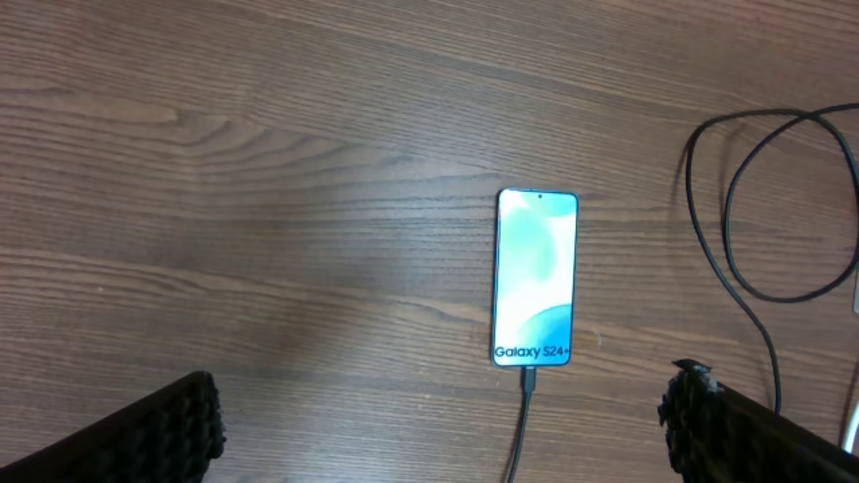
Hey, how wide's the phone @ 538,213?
~7.3 centimetres
